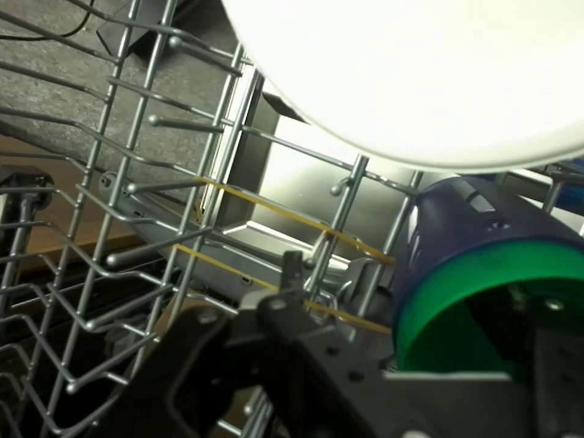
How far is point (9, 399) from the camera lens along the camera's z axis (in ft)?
1.08

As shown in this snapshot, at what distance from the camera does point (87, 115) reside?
0.94 m

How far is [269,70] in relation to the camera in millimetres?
150

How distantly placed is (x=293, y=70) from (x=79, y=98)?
933mm

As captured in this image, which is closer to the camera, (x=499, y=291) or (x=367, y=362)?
(x=367, y=362)

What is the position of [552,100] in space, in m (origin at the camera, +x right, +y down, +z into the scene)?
(0.066, -0.030, 0.113)

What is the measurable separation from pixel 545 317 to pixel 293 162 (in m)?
0.53

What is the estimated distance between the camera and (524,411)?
0.276 ft

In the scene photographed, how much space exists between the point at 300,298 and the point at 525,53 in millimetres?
91

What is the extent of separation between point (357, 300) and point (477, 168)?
0.12 metres

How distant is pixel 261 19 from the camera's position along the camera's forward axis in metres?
0.15

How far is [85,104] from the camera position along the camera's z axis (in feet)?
3.09

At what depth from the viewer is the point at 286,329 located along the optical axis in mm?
108

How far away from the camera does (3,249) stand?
0.982 ft

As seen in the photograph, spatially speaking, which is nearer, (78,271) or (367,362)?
(367,362)

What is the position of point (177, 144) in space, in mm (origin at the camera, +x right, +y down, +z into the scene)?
(-221, -145, 872)

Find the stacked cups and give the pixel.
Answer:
(469, 219)

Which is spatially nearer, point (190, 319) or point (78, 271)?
point (190, 319)
